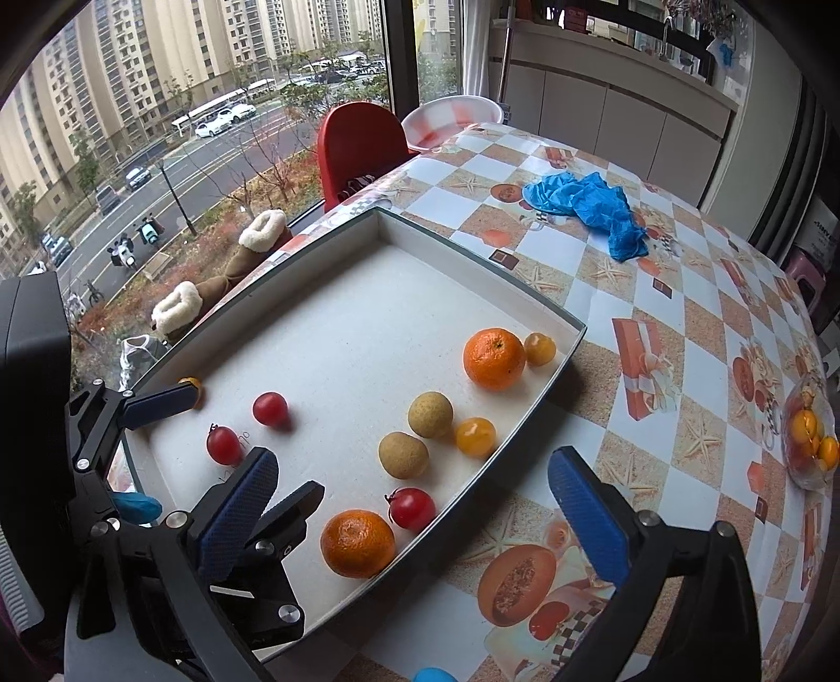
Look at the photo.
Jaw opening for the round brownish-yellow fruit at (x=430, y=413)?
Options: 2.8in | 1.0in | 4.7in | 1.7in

1.0in

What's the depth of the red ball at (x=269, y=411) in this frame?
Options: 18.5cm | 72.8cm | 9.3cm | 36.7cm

18.5cm

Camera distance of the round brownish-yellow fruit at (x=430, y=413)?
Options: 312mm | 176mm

176mm

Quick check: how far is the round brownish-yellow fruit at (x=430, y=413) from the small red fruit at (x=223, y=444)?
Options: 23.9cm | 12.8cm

12.8cm

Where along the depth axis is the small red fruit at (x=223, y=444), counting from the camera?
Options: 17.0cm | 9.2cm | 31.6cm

17.0cm

